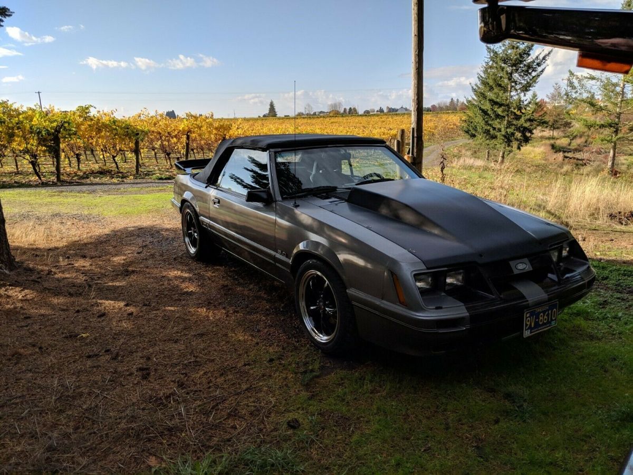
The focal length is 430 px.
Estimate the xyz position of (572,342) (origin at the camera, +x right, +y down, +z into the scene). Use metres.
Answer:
(2.03, 0.84, 3.42)

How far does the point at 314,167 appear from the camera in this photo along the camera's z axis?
412 cm

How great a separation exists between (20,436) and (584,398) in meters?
3.35

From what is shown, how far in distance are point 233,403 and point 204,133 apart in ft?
85.2

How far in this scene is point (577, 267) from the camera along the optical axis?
3.31m

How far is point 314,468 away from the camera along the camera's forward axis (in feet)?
7.18

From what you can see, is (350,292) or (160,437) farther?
(350,292)

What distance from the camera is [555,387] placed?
2832mm

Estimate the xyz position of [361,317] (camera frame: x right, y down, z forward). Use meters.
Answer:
(0.30, 0.55, 2.92)

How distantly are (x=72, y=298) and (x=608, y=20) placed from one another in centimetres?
487

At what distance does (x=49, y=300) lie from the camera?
4.43m

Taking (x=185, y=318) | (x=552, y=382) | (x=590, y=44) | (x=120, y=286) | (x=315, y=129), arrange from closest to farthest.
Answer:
1. (x=590, y=44)
2. (x=552, y=382)
3. (x=185, y=318)
4. (x=120, y=286)
5. (x=315, y=129)

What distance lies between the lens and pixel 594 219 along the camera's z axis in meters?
7.73

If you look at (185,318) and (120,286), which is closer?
(185,318)

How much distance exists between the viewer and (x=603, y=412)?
256 centimetres

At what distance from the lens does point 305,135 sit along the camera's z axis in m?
4.73

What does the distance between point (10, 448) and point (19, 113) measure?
21436mm

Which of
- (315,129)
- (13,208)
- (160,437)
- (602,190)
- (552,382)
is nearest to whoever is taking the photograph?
(160,437)

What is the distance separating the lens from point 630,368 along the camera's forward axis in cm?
302

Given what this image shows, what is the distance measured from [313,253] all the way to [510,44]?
3461cm

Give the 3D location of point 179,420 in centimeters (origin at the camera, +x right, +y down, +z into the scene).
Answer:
(-81, 109, 256)

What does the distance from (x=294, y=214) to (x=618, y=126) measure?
27.5m

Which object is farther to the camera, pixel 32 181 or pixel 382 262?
pixel 32 181
